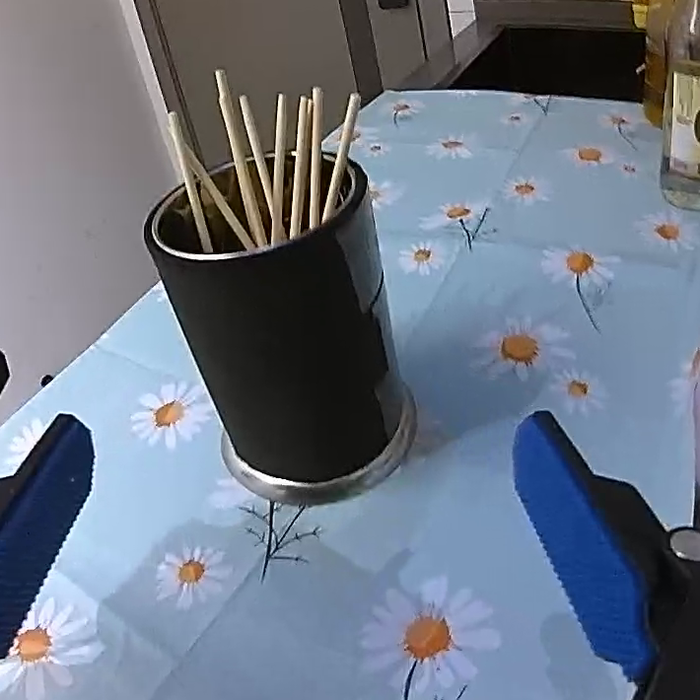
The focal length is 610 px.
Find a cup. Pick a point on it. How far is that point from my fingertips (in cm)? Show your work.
Where the fingertips would meet: at (304, 430), depth ≈ 12.9 cm
Cup: at (286, 327), depth ≈ 26.2 cm
Forward = object depth - fingertip depth = 26.2 - 12.9 = 13.3 cm
Right of the fingertips ≈ -0.7 cm
Down from the fingertips ≈ -0.8 cm
Total distance = √(forward² + right² + down²) = √(13.3² + (-0.7)² + (-0.8)²) = 13.3 cm
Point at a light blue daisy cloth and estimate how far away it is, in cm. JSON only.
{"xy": [368, 693], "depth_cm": 22.2}
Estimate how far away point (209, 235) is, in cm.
30.9
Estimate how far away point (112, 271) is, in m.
1.82
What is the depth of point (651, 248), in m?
0.43
